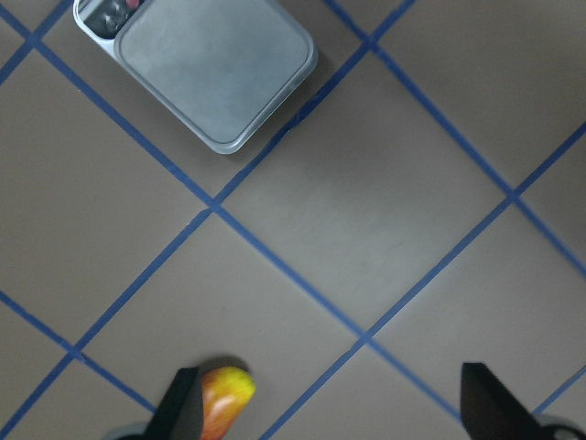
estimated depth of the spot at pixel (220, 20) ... 397 millimetres
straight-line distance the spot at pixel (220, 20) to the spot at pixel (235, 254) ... 239 millimetres
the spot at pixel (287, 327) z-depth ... 499 millimetres
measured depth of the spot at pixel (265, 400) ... 515 millimetres
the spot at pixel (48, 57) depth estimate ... 427 millimetres
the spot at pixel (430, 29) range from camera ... 446 millimetres
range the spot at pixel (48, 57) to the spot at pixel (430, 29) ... 394 millimetres
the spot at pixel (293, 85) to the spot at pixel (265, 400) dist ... 365 millimetres
